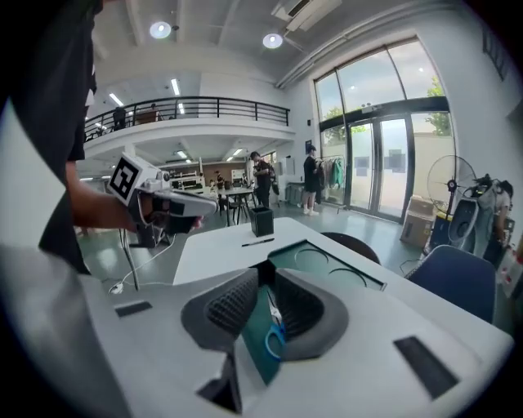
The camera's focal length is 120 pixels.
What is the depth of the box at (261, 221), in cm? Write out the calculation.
Physical span ≈ 9.9 cm
Edge pixels: (251, 221), (273, 221)
Span in pixels = 273 - 251 = 22 px
Distance from the camera = focal length · physical span / span in pixels = 120 · 9.9 / 22 = 54.0 cm
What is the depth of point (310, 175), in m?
2.820
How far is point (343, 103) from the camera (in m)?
2.532
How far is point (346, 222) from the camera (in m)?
2.469
